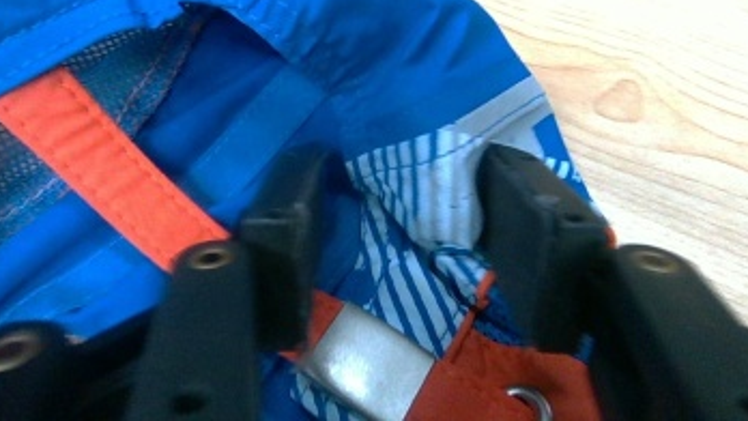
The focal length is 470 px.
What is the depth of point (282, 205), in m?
0.073
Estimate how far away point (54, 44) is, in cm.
8.3
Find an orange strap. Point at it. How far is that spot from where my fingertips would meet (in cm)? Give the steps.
Where the fingertips would meet: at (392, 190), depth ~ 11.2 cm
Orange strap: at (48, 112), depth ~ 8.1 cm
Ahead = object depth - fingertip depth = 8.1 - 11.2 = -3.1 cm
Right of the fingertips ~ -6.2 cm
Down from the fingertips ~ -1.5 cm
Distance = sqrt(ahead**2 + right**2 + down**2) = sqrt((-3.1)**2 + (-6.2)**2 + (-1.5)**2) = 7.1 cm
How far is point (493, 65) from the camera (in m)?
0.092
